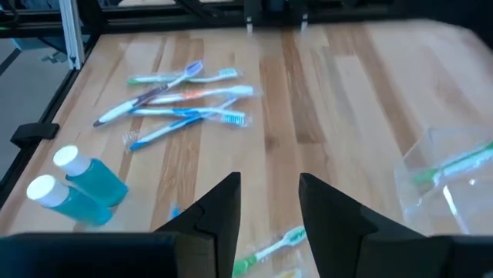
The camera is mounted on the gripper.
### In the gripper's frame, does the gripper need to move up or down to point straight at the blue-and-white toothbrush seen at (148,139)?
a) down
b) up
a

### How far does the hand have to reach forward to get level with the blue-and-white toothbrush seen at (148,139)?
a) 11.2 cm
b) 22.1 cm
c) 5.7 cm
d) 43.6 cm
b

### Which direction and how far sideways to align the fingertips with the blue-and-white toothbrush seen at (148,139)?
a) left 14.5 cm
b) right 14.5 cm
a

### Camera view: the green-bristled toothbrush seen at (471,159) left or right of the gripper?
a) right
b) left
a

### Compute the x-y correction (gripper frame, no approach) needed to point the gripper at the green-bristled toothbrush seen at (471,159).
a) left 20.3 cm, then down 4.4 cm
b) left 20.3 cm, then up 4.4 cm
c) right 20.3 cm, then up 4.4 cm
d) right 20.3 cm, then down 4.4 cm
d

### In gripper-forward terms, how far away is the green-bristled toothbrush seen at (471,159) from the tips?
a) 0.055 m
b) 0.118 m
b

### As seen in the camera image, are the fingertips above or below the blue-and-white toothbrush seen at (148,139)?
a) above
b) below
b

